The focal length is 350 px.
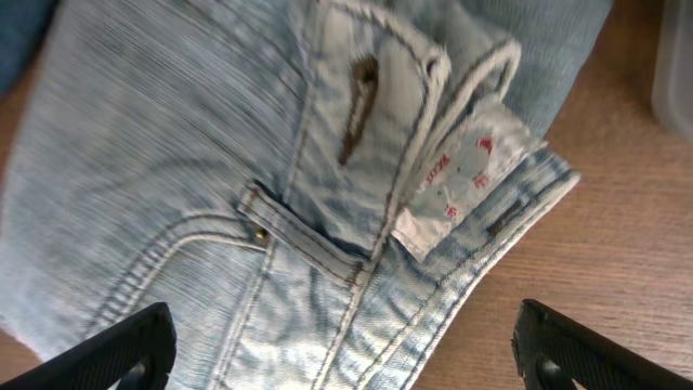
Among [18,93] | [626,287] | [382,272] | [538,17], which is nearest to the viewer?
[538,17]

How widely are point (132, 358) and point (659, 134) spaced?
0.178 m

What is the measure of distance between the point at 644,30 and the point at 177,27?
162mm

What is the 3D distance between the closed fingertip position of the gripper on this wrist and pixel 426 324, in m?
0.033

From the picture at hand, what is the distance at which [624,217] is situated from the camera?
13.1 cm

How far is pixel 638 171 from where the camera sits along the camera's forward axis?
12.9 cm

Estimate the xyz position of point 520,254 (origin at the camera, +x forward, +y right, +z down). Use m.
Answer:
(0.140, 0.069, 0.023)

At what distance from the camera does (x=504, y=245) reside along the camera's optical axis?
0.092 m

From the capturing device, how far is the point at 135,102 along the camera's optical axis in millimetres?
128

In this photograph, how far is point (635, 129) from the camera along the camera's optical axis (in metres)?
0.127

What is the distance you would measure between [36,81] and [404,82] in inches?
5.78

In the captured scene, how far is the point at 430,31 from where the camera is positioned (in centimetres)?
8.4

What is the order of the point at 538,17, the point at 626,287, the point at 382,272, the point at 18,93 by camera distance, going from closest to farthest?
the point at 538,17
the point at 382,272
the point at 626,287
the point at 18,93

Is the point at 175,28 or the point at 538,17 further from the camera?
the point at 175,28

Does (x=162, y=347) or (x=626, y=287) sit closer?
(x=162, y=347)

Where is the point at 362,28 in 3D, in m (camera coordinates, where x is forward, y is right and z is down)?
(0.079, 0.003, -0.038)

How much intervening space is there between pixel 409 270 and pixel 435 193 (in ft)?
0.089

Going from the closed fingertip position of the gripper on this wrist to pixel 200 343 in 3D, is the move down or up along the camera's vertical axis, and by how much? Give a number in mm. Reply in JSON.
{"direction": "down", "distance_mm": 26}

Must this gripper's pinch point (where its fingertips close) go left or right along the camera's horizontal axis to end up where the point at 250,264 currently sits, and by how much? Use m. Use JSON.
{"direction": "left", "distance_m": 0.035}

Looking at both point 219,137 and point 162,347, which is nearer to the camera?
point 162,347

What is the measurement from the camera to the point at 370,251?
107 millimetres

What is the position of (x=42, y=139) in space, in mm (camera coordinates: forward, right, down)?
(139, -121, -23)

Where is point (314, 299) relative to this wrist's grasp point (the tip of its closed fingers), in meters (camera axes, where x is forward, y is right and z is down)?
(0.025, -0.010, 0.002)

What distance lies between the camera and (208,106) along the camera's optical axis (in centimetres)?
12.3

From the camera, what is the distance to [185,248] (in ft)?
0.450

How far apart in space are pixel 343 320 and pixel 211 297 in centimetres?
5.7

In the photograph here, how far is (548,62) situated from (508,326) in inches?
4.13
